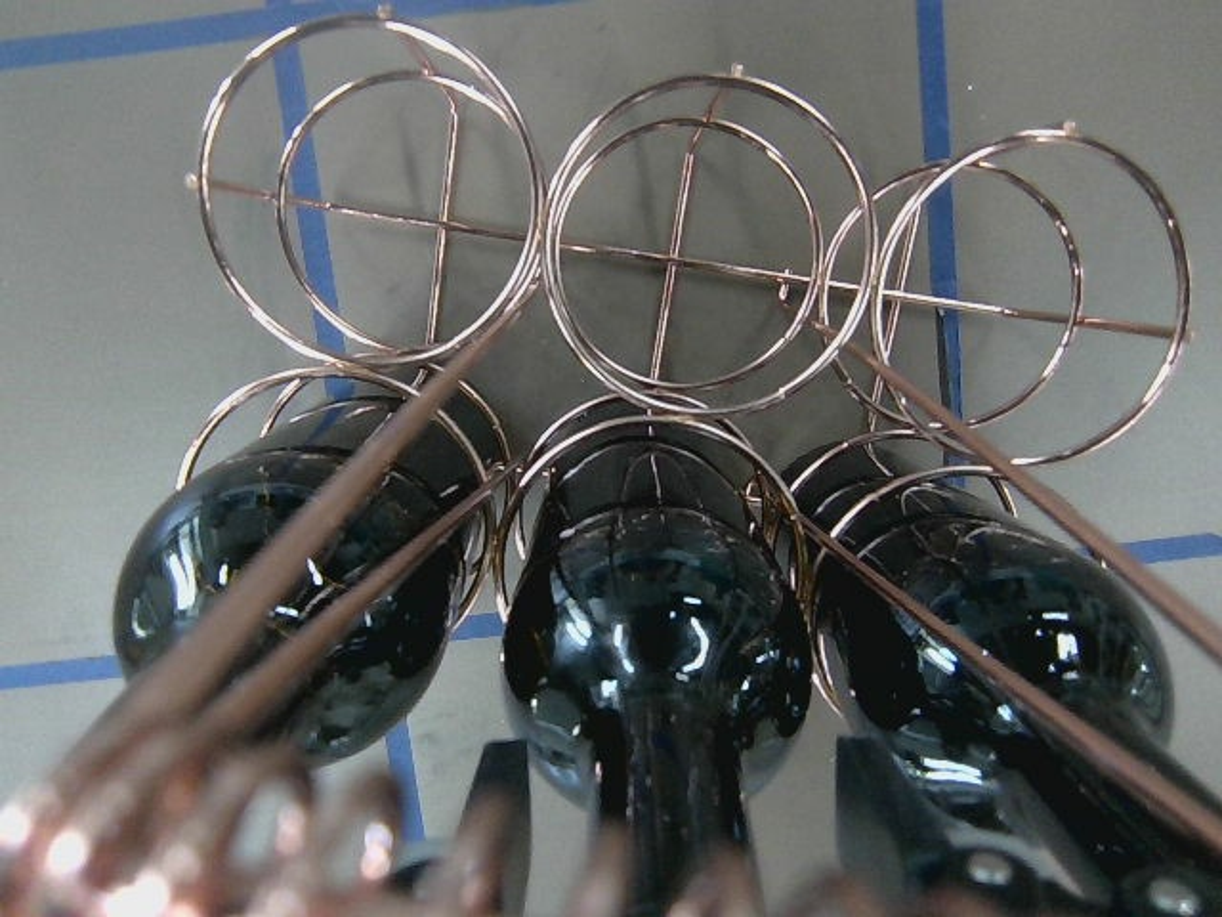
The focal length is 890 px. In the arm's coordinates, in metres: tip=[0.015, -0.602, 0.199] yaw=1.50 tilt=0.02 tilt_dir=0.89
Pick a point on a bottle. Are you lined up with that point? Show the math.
Bottle: at (659, 640)
Where the gripper would land: (637, 540)
Error right in the image ≈ -0.002 m
Error up in the image ≈ 0.020 m (as if seen from straight overhead; perspective puts the point's pixel below the landing spot)
Image right, in the arm's axes = (cos(yaw), sin(yaw)) = (cos(1.50), sin(1.50)) = (0.071, 0.997)
Image up, in the arm's axes = (-sin(yaw), cos(yaw)) = (-0.997, 0.071)
Move = error right × image right + error up × image up = -0.002 × (0.071, 0.997) + 0.020 × (-0.997, 0.071) = (-0.020, -0.001) m
New position = tip + move = (0.015, -0.602) + (-0.020, -0.001) = (-0.005, -0.603) m
Length of the move = √((-0.020)² + (-0.001)²) = 0.02002 m
Lined up (within 0.02 m)? 0.02002 ≥ 0.02, so no
